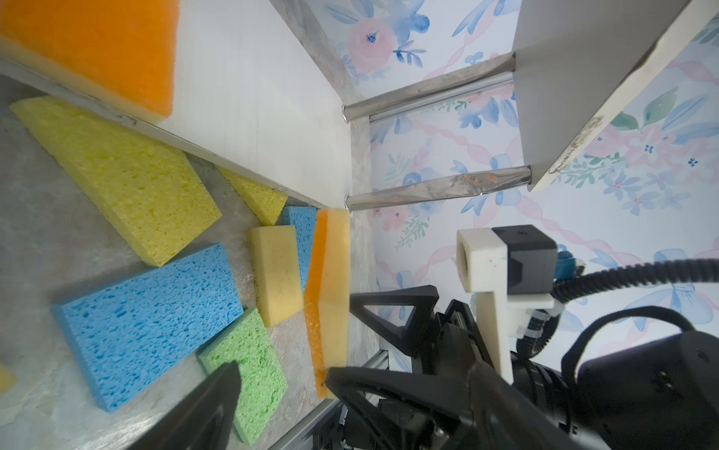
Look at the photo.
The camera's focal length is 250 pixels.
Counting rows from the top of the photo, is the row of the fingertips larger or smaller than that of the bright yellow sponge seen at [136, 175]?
Larger.
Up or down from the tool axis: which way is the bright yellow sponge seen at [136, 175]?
Up.
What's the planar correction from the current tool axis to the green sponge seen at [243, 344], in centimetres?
11.8 cm left, then 13.5 cm down.
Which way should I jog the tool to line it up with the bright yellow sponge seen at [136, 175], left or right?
Left.
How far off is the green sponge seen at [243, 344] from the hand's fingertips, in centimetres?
21.8 cm.
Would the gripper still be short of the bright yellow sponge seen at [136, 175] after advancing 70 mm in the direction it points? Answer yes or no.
Yes.
